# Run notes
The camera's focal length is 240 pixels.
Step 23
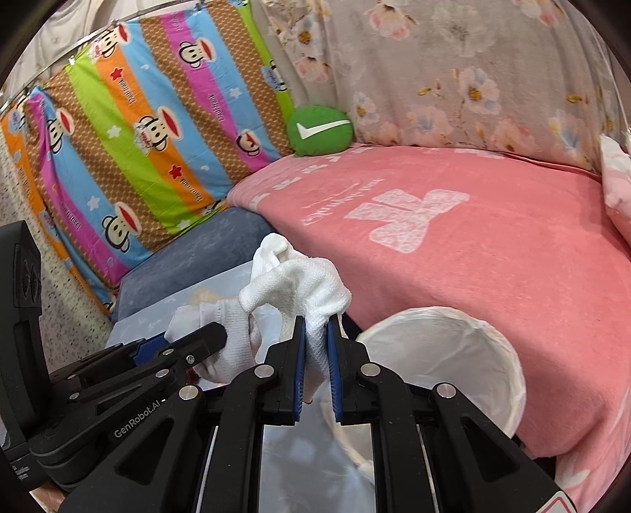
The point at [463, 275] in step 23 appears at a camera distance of 0.33 meters.
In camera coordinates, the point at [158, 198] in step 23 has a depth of 0.90 meters.
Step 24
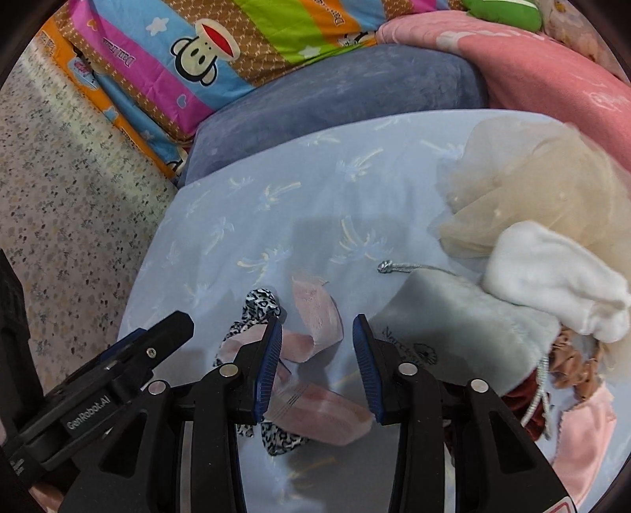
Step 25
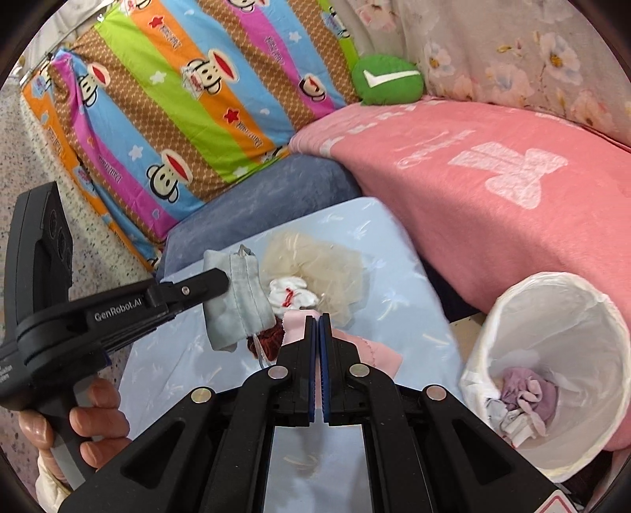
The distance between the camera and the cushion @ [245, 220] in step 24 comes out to 0.26 meters.
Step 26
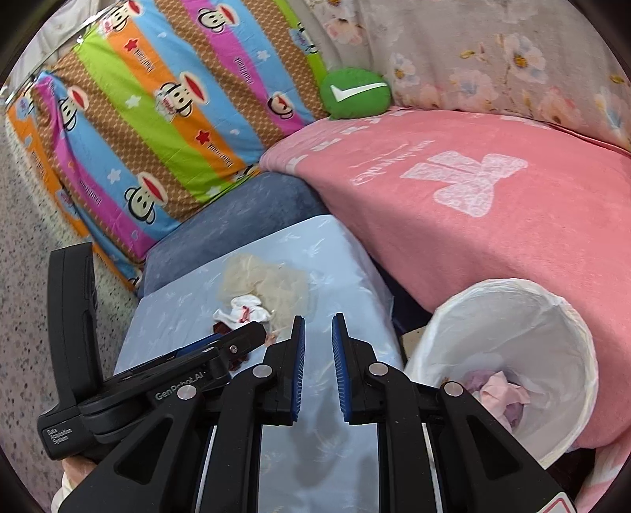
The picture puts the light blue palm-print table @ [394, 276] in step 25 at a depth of 0.34 meters.
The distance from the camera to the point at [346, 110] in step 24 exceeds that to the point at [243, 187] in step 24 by 0.07 meters.
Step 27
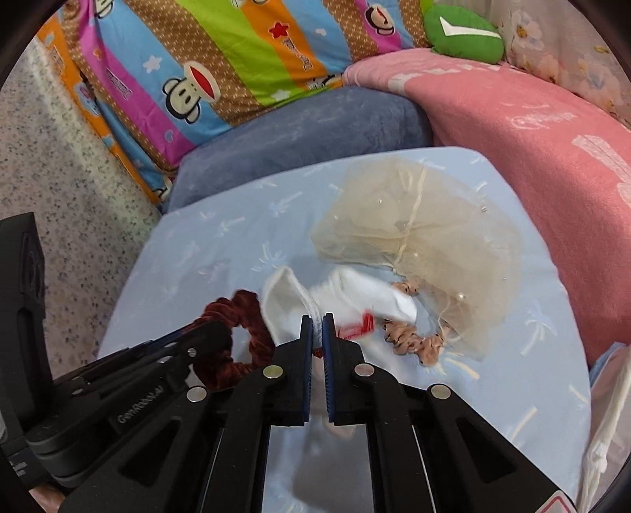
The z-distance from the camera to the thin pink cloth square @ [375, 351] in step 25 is 0.11 meters.
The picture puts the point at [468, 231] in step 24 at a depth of 0.15 meters.
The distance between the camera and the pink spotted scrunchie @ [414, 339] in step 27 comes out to 0.17 meters.
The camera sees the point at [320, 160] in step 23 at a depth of 1.07 meters.
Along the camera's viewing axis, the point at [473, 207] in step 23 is 0.45 meters out.
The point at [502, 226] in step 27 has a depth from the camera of 0.14 meters.
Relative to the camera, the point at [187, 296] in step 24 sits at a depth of 0.24 meters.
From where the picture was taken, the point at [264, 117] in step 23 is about 1.08 meters away.
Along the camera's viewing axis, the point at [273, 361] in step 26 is 0.09 meters out.
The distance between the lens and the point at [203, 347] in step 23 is 0.13 meters.
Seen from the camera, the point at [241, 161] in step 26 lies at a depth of 1.02 meters.
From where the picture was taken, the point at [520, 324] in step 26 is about 0.26 meters away.
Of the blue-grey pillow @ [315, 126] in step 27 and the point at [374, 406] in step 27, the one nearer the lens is the point at [374, 406] in step 27.
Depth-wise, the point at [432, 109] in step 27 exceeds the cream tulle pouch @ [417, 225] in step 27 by 0.27 meters.
